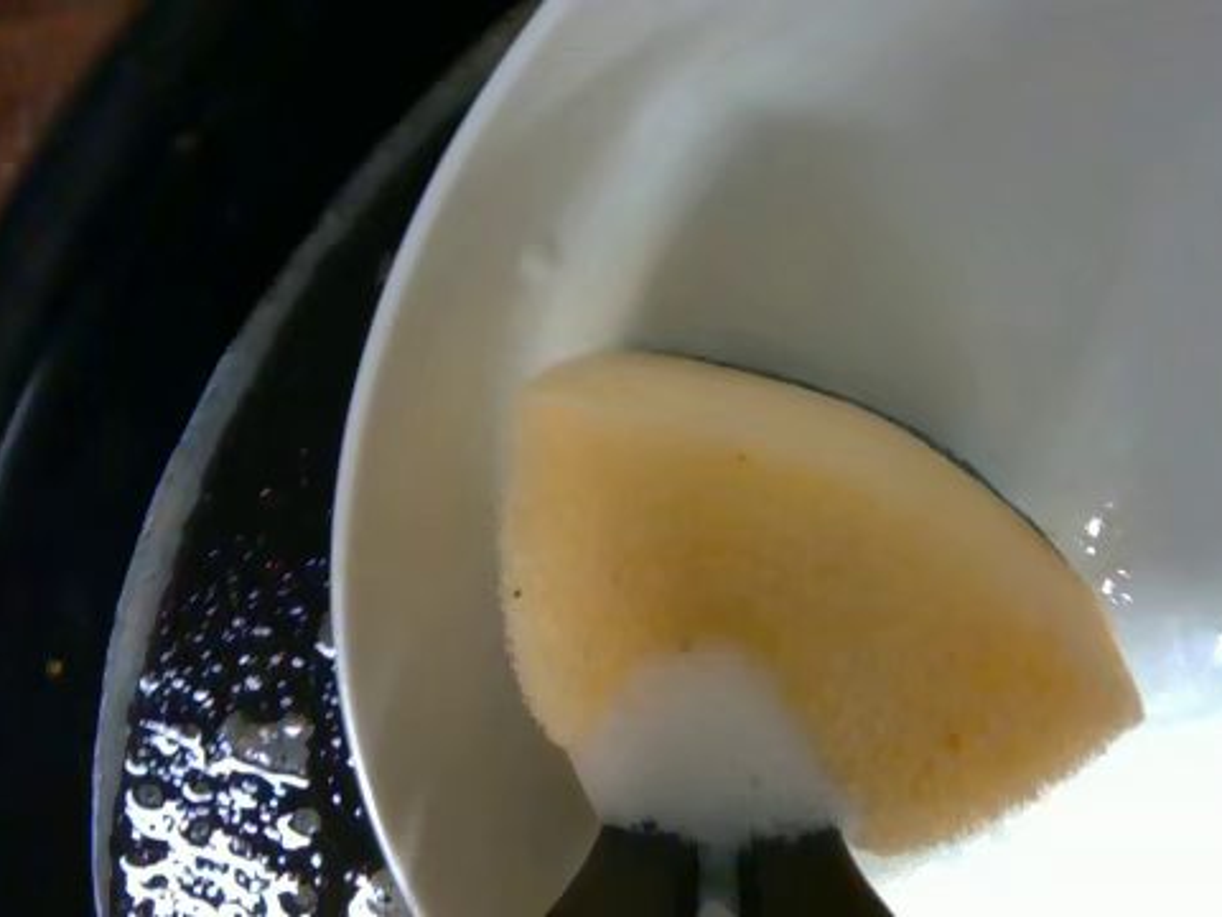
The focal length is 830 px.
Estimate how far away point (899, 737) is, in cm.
9.7
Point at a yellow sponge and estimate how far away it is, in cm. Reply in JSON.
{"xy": [800, 610], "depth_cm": 9.6}
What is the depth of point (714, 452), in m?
0.094
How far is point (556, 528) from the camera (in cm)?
9.7
